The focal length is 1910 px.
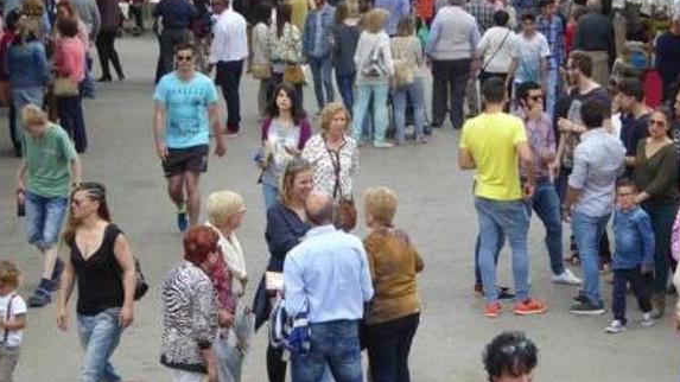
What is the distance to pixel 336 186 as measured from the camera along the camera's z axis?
12.7 meters

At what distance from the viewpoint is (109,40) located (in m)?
25.3

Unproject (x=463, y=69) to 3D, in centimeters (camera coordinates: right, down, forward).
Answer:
(135, -133, 2082)

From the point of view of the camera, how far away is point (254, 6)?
25674 mm

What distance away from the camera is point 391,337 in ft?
34.1

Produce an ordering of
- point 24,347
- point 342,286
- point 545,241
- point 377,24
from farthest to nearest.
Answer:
1. point 377,24
2. point 545,241
3. point 24,347
4. point 342,286

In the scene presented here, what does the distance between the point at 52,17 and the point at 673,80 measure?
10.6 m

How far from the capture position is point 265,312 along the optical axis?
10.8 meters

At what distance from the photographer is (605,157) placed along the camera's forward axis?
1303 centimetres

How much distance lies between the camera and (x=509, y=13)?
22.3m

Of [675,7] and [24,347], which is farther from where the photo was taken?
[675,7]

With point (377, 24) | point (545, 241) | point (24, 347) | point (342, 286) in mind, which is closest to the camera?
point (342, 286)

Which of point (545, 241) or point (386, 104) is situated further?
point (386, 104)

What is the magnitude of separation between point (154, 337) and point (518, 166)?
2.73m

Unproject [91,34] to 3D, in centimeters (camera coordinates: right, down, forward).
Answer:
(-310, -195, 2376)

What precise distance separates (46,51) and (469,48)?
452cm

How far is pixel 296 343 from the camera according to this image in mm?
9743

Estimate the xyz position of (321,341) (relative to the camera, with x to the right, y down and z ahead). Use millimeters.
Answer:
(-97, 768, 9776)

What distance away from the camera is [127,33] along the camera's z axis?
105ft

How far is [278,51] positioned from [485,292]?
7.32 m

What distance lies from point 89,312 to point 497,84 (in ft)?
12.6

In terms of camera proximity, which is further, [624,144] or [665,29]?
[665,29]

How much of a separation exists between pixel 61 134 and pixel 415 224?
13.4ft
